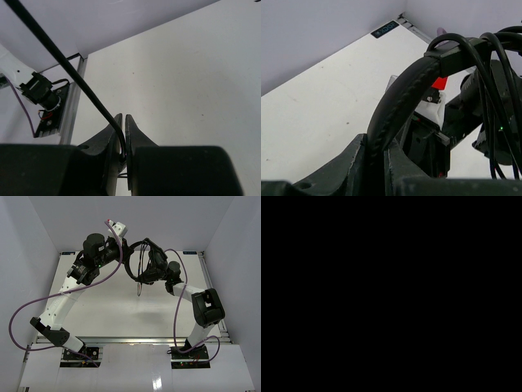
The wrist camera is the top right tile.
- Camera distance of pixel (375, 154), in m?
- 0.113 metres.
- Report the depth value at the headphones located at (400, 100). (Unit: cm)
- 11.4 centimetres.
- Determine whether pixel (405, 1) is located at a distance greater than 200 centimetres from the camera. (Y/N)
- N.
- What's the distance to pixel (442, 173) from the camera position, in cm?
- 33.6 centimetres.
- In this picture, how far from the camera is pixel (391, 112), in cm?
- 11.4 centimetres.
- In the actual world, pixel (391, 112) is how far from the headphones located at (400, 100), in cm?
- 0.7 centimetres.
